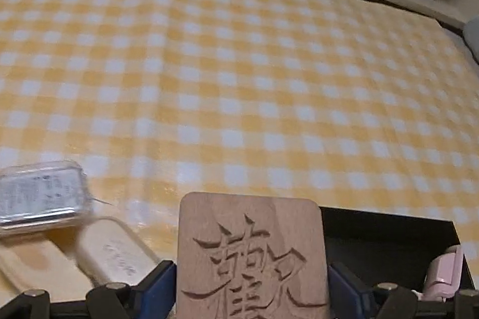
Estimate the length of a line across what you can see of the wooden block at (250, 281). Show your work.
True size ≈ 5.1 cm
Edges: (177, 281), (327, 281)
Size in pixels = 327 − 177 = 150 px
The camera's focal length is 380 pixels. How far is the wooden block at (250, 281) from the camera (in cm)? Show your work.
Distance = focal length × true size ÷ size in pixels = 380 × 5.1 ÷ 150 = 12.9 cm
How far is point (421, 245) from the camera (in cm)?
26.3
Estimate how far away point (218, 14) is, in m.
0.434
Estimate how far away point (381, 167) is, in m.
0.362
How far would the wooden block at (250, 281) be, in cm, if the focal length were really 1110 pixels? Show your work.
Distance = focal length × true size ÷ size in pixels = 1110 × 5.1 ÷ 150 = 37.7 cm
